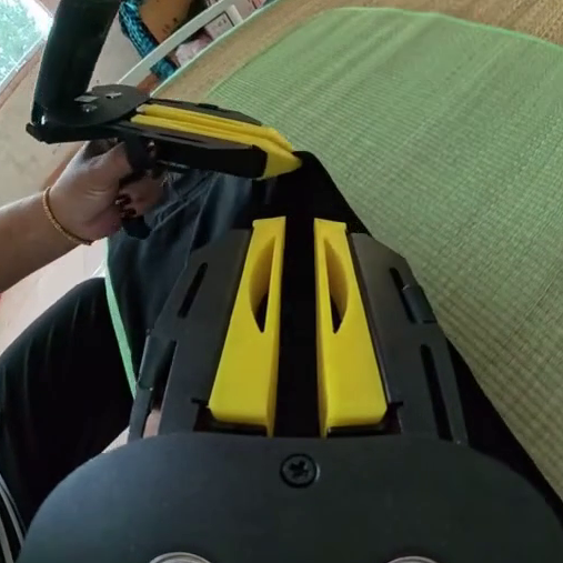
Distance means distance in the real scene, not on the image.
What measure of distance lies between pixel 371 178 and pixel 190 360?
1.016 feet

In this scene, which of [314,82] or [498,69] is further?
[314,82]

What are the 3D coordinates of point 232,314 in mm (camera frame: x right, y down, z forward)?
(-13, 9, 83)

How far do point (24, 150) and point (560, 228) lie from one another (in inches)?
136.16

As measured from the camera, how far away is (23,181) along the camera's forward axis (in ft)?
7.619

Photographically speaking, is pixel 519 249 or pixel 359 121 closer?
pixel 519 249

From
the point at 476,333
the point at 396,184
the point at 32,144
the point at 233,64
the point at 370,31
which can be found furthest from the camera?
the point at 32,144

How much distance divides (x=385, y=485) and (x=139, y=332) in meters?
0.364

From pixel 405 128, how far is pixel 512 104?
0.454ft

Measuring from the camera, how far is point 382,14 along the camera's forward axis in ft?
1.464

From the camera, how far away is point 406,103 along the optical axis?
0.340m

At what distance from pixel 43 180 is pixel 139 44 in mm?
1596

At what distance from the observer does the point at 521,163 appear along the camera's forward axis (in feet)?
0.797

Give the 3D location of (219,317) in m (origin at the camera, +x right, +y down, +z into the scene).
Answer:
(-0.016, 0.009, 0.082)

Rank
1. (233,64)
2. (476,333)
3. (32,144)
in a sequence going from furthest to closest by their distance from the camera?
1. (32,144)
2. (233,64)
3. (476,333)

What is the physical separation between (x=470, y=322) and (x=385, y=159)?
203 millimetres

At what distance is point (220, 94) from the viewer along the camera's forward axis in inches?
22.53

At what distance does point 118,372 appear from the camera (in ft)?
1.319

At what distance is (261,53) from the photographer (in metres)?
0.577

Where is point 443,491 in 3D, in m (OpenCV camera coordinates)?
(0.028, 0.039, 0.045)

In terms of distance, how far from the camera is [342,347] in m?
0.076

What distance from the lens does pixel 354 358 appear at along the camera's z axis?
0.074m
